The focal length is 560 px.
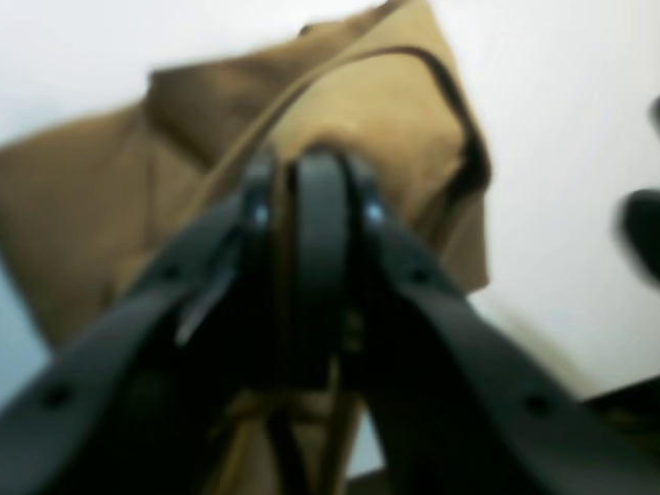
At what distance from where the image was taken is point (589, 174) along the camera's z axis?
0.405 meters

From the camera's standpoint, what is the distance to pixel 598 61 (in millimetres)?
417

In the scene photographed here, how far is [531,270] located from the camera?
0.360 metres

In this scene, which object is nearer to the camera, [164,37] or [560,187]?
[164,37]

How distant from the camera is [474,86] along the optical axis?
1.071 ft

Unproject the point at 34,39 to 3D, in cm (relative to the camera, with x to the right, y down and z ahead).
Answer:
(-9.8, -6.9, 17.7)

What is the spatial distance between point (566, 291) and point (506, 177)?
0.310 ft

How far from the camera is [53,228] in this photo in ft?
0.556

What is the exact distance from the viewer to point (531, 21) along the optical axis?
36.6 centimetres

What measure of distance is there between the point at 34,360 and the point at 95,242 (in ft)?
0.135

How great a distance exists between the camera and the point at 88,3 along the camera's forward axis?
18.8cm

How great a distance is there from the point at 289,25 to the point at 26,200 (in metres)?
0.135

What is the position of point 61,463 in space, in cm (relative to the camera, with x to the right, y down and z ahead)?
(-2.6, 2.1, 5.3)

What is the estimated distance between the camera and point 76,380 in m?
0.065

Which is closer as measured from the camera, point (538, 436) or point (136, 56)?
point (538, 436)

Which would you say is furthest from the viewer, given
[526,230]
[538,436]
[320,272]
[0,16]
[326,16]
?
[526,230]

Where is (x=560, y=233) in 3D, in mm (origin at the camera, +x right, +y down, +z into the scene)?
(152, -10, 381)

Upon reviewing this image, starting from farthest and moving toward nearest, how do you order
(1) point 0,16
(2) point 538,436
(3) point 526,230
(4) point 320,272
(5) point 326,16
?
1. (3) point 526,230
2. (5) point 326,16
3. (1) point 0,16
4. (4) point 320,272
5. (2) point 538,436

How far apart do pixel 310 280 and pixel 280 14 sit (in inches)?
7.11

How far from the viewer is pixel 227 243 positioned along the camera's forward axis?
94 millimetres

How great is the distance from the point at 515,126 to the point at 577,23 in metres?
0.115

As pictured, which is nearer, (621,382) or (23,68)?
(23,68)
